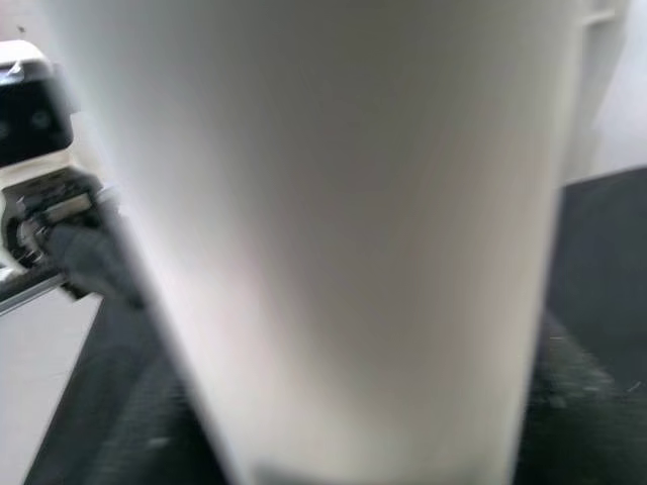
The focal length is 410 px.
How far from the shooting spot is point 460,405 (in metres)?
0.06

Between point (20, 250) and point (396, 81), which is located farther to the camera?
point (20, 250)

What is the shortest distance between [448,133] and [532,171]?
14 millimetres

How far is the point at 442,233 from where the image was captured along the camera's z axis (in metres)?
0.05

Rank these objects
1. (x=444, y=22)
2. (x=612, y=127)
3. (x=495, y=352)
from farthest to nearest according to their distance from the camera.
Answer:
(x=612, y=127) → (x=495, y=352) → (x=444, y=22)

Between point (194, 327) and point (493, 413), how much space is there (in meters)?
0.05

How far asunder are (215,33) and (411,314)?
0.04m

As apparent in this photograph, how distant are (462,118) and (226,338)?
0.04 m

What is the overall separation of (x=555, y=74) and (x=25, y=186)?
8.24 inches

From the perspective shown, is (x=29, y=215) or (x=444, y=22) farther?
(x=29, y=215)

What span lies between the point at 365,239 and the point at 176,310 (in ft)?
0.11

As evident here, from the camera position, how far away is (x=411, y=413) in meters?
0.06

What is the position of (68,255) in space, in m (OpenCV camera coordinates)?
(-0.119, 0.008, 0.191)

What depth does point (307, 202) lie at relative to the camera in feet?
0.16

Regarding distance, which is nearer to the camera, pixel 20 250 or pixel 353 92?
pixel 353 92

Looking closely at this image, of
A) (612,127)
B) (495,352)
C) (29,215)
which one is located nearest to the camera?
(495,352)

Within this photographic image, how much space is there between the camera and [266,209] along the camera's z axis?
49 mm

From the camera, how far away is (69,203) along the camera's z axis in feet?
0.61

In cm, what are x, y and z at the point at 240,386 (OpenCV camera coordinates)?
(-1.3, 2.4, 6.5)

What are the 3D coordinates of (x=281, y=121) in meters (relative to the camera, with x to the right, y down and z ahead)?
(-0.004, -0.013, 0.044)

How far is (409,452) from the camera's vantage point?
0.07m

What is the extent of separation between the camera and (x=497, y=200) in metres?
0.05

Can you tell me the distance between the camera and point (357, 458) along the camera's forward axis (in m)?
0.07
